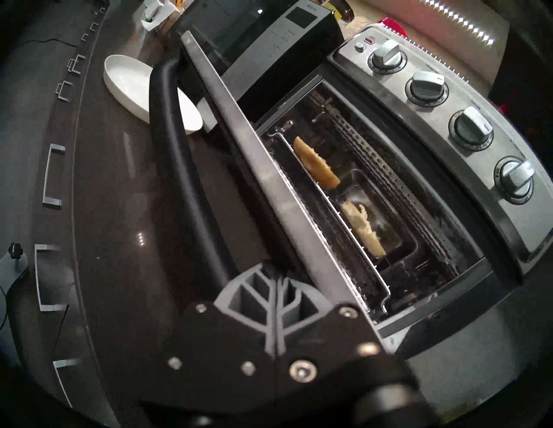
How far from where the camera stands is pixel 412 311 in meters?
0.205

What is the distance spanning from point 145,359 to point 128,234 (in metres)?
0.096

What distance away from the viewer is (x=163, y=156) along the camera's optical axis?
0.129 metres

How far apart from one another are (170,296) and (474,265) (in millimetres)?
292

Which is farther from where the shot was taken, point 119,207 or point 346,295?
point 119,207

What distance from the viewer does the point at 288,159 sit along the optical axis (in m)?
0.316

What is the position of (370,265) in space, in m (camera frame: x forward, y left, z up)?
(0.238, -0.114, -0.065)

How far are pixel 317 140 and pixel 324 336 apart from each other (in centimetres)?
28.3

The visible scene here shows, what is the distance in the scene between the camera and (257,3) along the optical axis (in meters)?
0.357

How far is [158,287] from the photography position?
0.154m

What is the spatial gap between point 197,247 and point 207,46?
0.497m

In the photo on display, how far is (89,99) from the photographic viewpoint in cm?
20.5

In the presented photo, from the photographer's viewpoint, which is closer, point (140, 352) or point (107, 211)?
point (140, 352)

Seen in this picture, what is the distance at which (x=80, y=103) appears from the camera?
7.51 inches

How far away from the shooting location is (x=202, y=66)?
16.8 centimetres

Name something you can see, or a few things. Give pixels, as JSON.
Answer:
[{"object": "black bar handle", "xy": [171, 134]}]

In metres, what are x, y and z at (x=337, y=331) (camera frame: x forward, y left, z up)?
(0.063, -0.020, -0.039)

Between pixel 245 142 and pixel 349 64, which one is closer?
pixel 245 142
